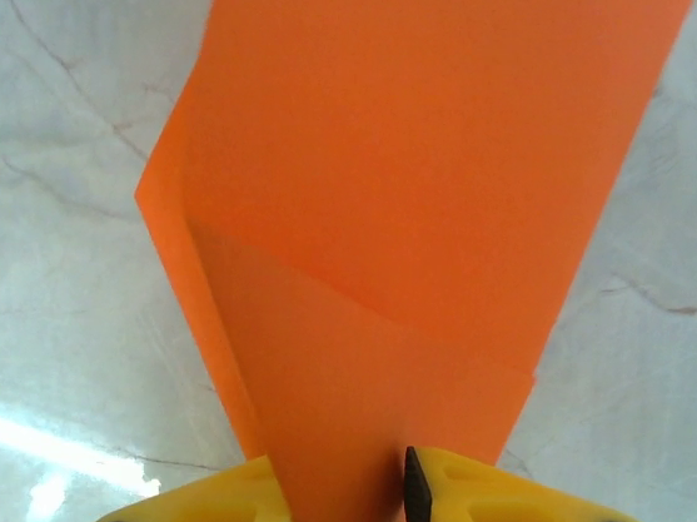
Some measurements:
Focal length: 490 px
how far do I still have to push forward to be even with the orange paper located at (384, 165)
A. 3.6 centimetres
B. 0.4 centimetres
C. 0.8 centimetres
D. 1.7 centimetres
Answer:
A
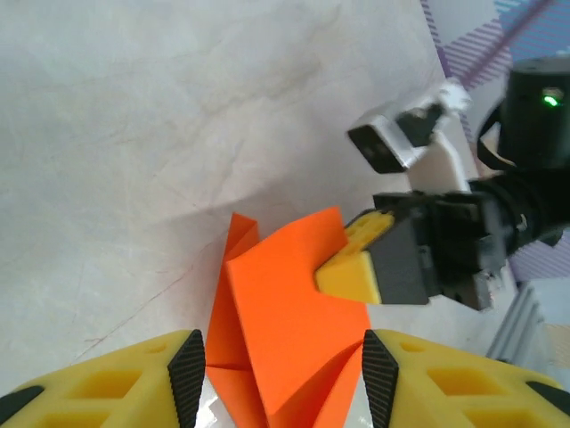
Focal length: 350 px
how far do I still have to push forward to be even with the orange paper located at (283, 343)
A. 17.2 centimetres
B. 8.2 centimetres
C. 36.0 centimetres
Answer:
B
